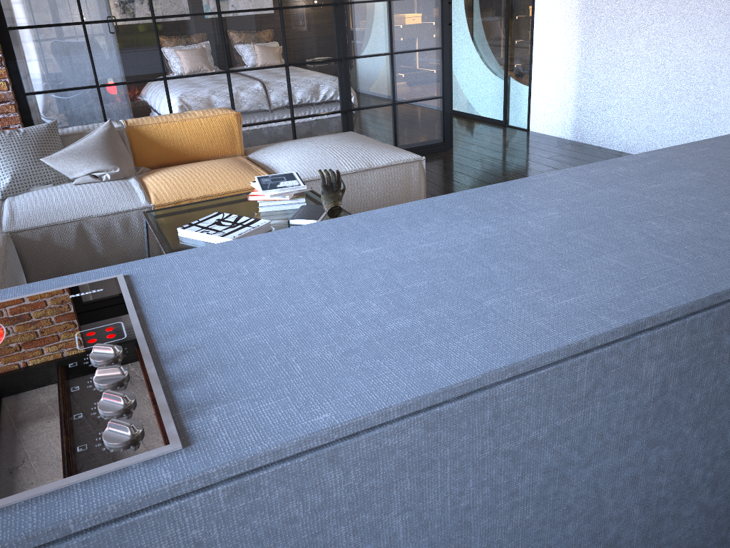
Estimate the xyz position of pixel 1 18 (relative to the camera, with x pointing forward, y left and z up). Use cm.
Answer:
(367, 212, 151)

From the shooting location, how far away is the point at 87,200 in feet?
10.2

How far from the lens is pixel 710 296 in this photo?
2.76ft

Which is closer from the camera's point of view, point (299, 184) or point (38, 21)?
point (299, 184)

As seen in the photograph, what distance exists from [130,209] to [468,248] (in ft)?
8.01

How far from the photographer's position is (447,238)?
1.10 metres

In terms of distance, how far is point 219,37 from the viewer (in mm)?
4245

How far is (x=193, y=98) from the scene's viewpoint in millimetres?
4304

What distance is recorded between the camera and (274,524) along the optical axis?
646 mm

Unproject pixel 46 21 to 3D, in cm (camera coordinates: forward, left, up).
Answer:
(379, 191, 154)

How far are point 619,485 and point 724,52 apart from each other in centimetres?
401

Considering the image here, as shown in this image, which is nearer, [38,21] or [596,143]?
[38,21]

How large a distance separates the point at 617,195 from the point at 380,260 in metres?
0.54

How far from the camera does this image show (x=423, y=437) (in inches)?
27.5

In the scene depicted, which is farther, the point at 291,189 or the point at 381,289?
the point at 291,189

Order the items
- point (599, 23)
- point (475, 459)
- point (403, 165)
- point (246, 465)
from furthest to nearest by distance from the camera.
point (599, 23)
point (403, 165)
point (475, 459)
point (246, 465)

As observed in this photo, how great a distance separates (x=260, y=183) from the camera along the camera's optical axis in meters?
2.80

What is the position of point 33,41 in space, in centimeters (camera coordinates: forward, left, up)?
(379, 199, 142)

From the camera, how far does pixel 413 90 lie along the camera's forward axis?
5.01m

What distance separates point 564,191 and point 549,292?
49 cm

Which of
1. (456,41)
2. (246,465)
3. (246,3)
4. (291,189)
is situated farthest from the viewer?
(456,41)

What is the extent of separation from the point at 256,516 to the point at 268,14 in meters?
4.26

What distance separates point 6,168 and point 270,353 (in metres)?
3.09
